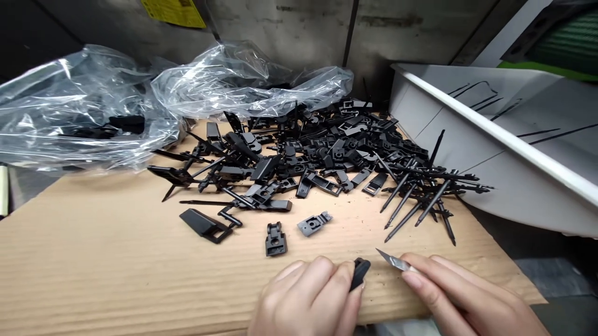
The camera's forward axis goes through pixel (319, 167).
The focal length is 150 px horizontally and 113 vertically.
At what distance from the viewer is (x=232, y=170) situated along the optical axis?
0.181 m

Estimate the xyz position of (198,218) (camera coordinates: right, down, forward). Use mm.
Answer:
(-134, 74, 164)

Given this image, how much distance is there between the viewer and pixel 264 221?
18.3 cm

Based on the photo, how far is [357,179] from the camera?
0.207m

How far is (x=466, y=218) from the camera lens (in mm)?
192

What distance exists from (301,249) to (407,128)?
0.341m

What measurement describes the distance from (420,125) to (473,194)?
176 mm

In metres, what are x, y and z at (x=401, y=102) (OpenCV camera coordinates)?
(0.181, -0.192, 0.329)

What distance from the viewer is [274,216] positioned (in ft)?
0.616

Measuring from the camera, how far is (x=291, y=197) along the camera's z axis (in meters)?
0.206

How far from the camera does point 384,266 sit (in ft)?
0.505

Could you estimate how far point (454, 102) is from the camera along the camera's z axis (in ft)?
0.628

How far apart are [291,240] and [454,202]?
230 mm

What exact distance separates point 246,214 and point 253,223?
1.8 cm

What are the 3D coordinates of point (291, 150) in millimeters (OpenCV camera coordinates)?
(-37, -30, 195)

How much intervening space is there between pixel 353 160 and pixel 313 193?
8.5 centimetres

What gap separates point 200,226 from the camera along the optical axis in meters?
0.159
